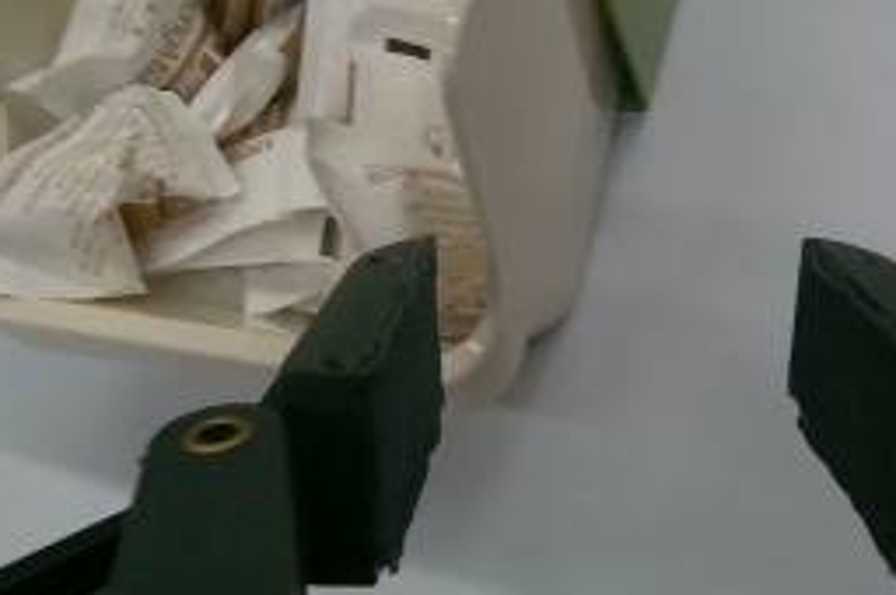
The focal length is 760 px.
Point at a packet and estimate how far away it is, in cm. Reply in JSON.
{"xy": [29, 236], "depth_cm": 16.0}
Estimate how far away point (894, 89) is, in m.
0.232
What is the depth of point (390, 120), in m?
0.163
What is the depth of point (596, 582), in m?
0.163
